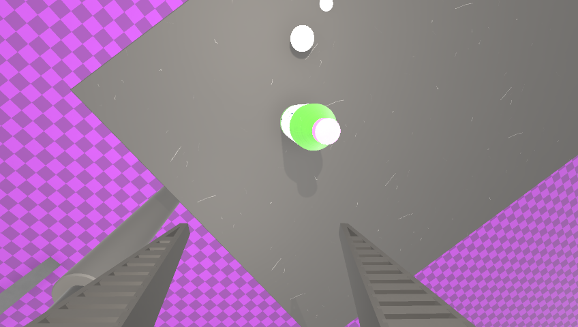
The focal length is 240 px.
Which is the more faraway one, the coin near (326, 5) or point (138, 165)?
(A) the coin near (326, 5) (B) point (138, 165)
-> B
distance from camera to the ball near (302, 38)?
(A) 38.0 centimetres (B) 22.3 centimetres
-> A
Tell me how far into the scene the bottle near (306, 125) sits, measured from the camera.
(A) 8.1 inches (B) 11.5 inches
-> B
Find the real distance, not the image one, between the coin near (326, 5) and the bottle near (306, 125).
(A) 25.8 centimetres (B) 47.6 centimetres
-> A
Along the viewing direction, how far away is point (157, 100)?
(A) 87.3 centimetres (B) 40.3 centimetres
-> B
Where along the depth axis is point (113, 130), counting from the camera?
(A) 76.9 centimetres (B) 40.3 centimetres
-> B
